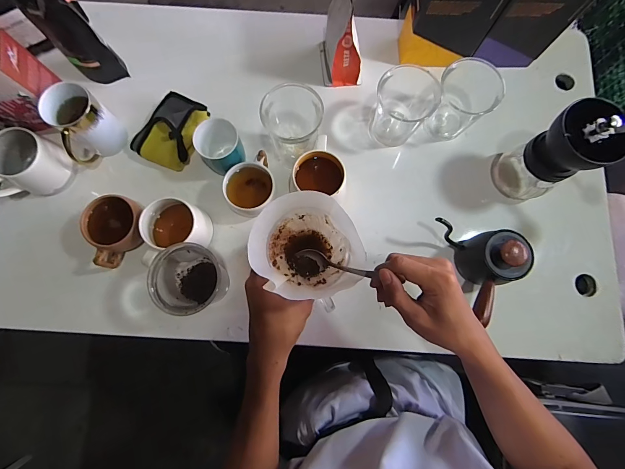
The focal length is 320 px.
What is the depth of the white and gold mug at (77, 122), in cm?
48.6
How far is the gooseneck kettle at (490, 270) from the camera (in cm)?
46.7
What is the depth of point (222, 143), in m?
0.467
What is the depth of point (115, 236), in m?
0.452
